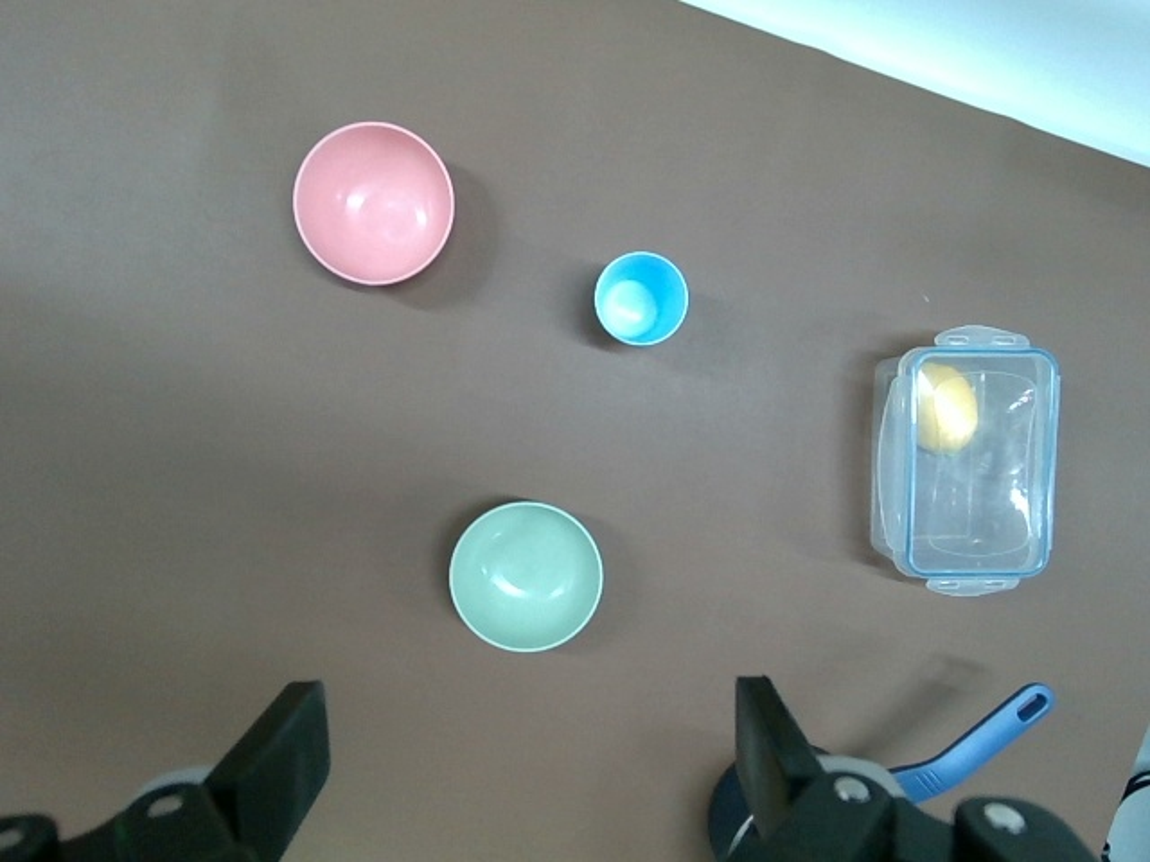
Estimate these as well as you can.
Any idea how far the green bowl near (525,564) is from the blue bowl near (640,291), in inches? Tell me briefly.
About 10.8 inches, straight-line.
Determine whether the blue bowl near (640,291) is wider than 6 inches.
No
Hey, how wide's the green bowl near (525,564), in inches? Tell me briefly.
roughly 5.5 inches
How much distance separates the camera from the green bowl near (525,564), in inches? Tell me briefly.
That's 25.8 inches.
